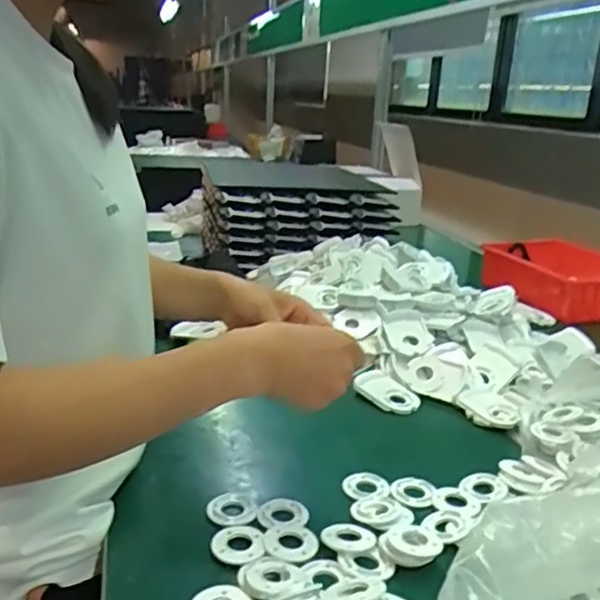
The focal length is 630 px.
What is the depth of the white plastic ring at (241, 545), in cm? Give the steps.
Edges: (210, 545), (264, 545)
Physical size ≈ 4.5 cm
Apparent size = 264 − 210 = 54 px
Depth = focal length × physical size ÷ apparent size = 630 × 4.5 ÷ 54 = 52.5 cm
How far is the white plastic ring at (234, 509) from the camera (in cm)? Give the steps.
Edges: (205, 511), (257, 507)
Physical size ≈ 4.7 cm
Apparent size = √((257 − 205)² + (511 − 507)²) = 52 px
Depth = focal length × physical size ÷ apparent size = 630 × 4.7 ÷ 52 = 56.9 cm
